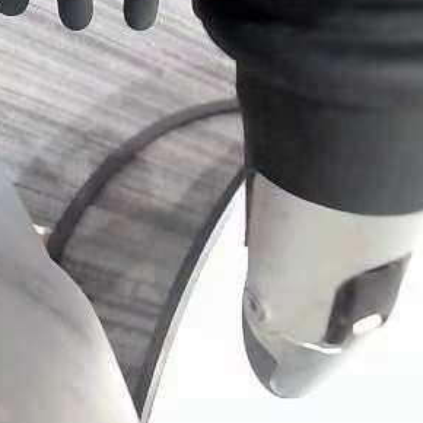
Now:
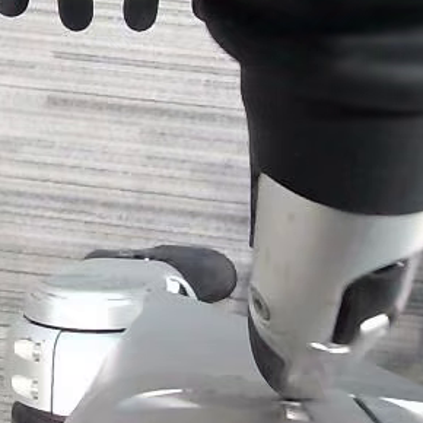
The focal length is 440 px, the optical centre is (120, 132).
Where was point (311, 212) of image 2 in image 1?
on the gripper
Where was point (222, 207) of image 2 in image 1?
[26, 102]
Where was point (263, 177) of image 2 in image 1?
on the gripper
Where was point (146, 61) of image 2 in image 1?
out of view
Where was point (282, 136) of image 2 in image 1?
on the gripper
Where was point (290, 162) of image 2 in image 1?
on the gripper
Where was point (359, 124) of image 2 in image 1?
on the gripper
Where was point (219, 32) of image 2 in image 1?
on the gripper
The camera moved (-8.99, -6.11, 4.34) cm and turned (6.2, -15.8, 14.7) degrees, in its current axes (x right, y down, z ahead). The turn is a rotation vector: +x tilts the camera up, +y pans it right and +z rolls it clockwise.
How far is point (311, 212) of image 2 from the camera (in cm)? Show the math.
In image 1: it moves with the camera, so can't triangulate
Depth by eye ≈ 6.8 cm
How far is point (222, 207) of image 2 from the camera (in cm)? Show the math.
In image 1: (26, 102)
Lens distortion: small
Without the rotation = (26, 102) rotated by (-6.2, 15.8, -14.7) degrees = (149, 159)
Disparity in x = 149 - 222 = -73 px
Pixels from centre = 149 - 120 = 29 px
Depth = (focal length × move right - pixels from centre × move ahead) / disparity = (440 × (-8.99) - 29 × 4.34) / (-73) = (-3955.6 - 125.86) / (-73) = -4081.46 / (-73) = 55.9 cm
